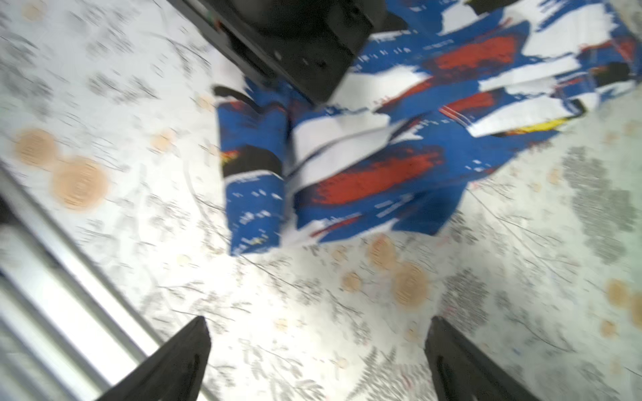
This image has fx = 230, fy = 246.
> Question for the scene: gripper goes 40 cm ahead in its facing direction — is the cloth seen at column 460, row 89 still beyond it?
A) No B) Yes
A
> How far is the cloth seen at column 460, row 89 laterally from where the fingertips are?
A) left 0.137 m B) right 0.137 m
B
